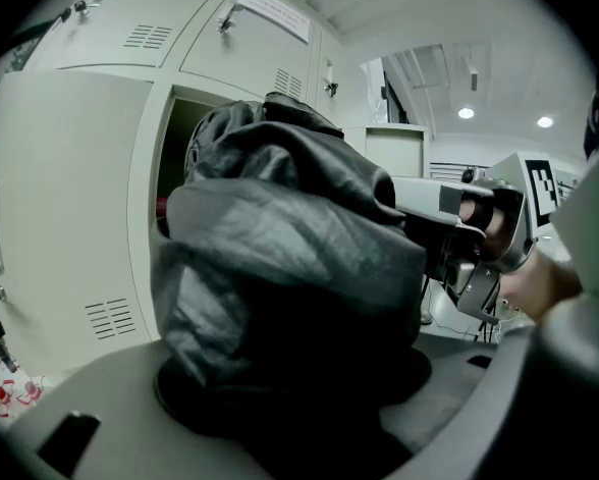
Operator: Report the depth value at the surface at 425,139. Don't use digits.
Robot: One hundred ninety-seven millimetres
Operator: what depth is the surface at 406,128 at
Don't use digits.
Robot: Two hundred five millimetres
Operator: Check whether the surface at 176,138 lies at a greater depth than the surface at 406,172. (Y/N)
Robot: Y
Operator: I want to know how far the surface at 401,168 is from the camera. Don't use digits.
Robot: Two hundred twenty-nine millimetres
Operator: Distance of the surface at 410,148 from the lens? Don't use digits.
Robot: Two hundred sixteen millimetres
